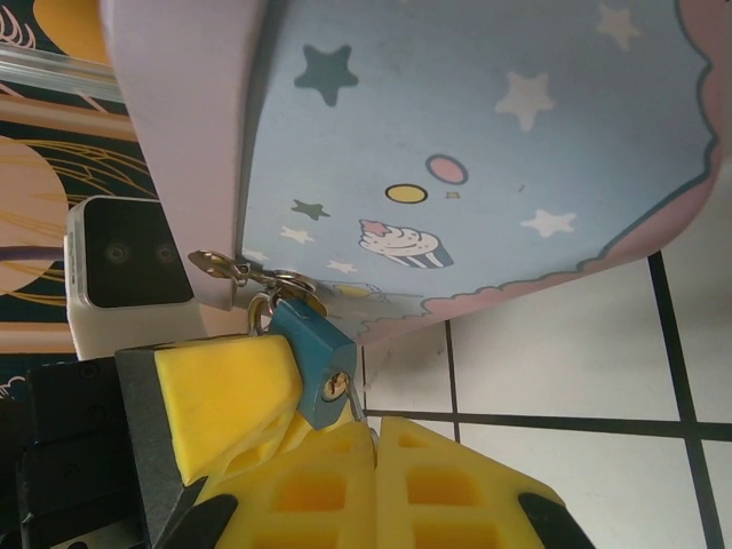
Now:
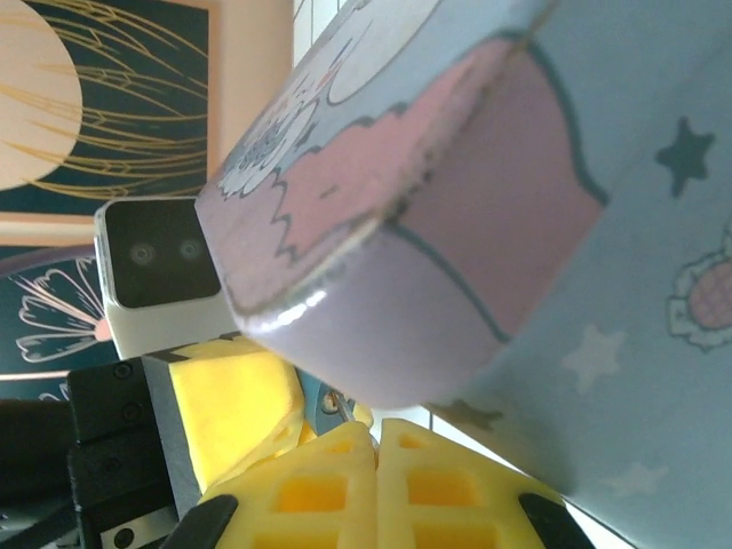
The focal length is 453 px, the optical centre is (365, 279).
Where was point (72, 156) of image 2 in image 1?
[52, 269]
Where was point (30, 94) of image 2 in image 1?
[22, 217]
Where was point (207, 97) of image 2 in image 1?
hidden
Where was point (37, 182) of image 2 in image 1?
[14, 293]
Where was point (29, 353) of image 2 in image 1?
out of view
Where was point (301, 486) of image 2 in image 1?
moved
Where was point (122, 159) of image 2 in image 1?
hidden
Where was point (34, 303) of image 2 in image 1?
out of view
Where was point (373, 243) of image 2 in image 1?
out of view
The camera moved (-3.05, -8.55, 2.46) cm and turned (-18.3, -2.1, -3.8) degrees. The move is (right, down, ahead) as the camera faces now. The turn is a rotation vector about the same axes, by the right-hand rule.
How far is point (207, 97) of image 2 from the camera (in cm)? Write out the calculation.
Match in image 1: hidden, so can't triangulate
Depth ≈ 66.0 cm
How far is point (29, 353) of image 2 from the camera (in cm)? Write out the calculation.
Match in image 1: out of view, so can't triangulate
Depth ≈ 60.7 cm
